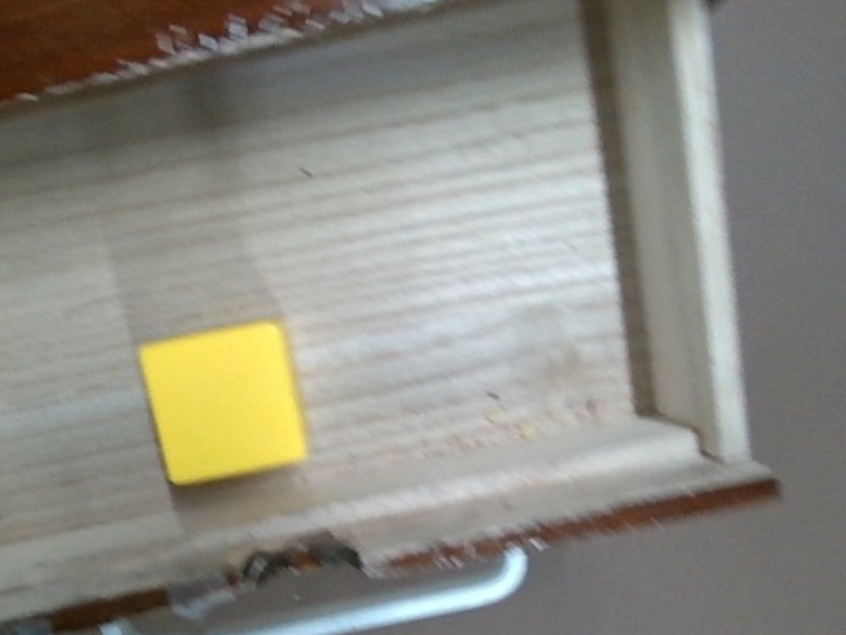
What's the distance from my viewpoint to the yellow block (meters)? Format: JSON
=> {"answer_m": 0.26}
Measure the width of the yellow block from the image. In meters, please. Format: JSON
=> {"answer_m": 0.05}
